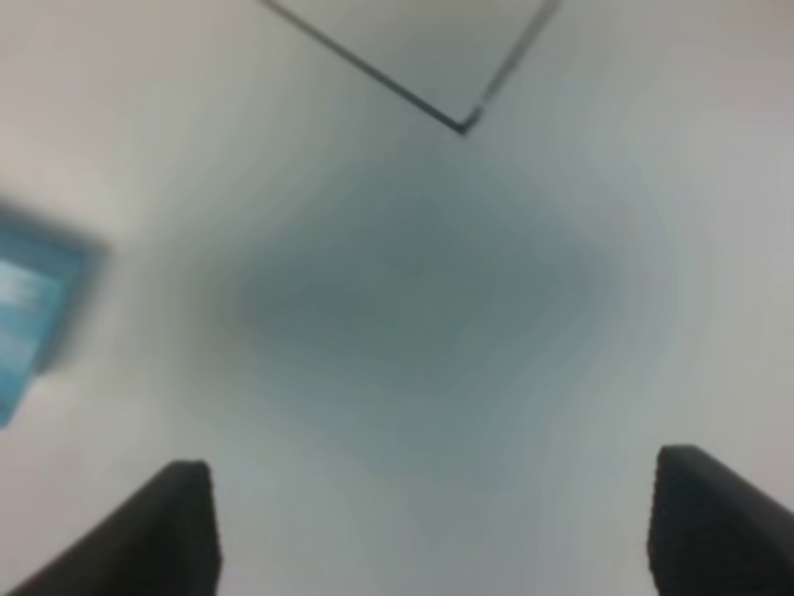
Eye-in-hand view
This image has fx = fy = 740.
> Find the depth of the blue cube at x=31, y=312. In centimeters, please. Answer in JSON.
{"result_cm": 19.8}
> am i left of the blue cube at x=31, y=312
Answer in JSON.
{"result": false}
